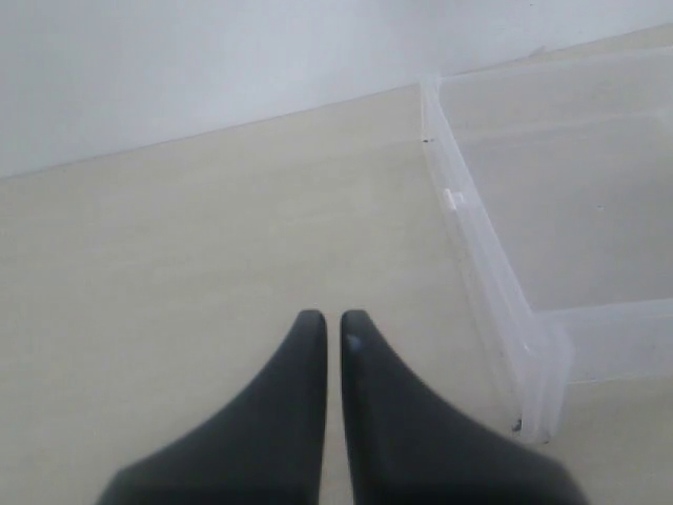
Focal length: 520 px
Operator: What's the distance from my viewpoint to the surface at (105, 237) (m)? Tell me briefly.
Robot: From the lens, the surface at (105, 237) is about 0.485 m away.
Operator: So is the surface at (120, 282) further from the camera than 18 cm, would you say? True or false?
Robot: True
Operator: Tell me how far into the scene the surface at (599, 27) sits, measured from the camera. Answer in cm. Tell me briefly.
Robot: The range from the camera to the surface at (599, 27) is 61.9 cm.
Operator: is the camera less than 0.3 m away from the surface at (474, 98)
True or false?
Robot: False
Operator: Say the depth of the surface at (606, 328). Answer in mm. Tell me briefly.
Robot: The depth of the surface at (606, 328) is 273 mm.
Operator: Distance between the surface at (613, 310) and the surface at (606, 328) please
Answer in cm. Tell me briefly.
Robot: From the surface at (613, 310) to the surface at (606, 328) it is 1.2 cm.
